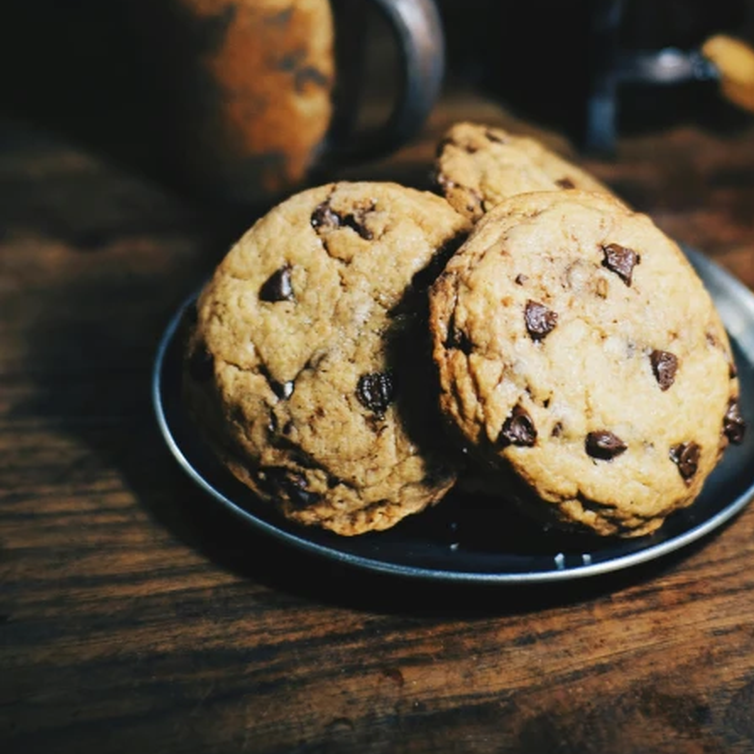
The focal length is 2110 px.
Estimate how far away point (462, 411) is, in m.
0.510
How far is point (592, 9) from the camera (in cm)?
68.4
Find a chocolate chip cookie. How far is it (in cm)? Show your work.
Pixel: (327, 355)
Endpoints: (316, 524), (340, 183)
Span in pixels = √((340 − 316)² + (524 − 183)²) = 342 px
True span ≈ 8.7 cm
Distance from the camera = focal length × true span / span in pixels = 2110 × 8.7 / 342 = 53.7 cm
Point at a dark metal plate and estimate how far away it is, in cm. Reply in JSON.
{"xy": [499, 528], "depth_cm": 53.7}
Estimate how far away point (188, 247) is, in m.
0.661
